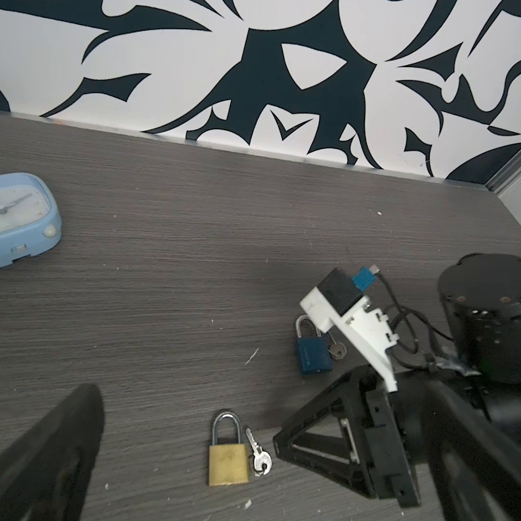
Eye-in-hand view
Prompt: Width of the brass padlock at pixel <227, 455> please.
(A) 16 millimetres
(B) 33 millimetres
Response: B

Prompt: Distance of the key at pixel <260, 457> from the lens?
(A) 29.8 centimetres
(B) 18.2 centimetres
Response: A

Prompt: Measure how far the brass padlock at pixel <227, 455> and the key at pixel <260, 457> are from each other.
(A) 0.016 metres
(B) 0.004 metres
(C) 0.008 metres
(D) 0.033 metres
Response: D

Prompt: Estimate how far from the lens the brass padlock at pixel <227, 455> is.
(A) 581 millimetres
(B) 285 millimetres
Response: B

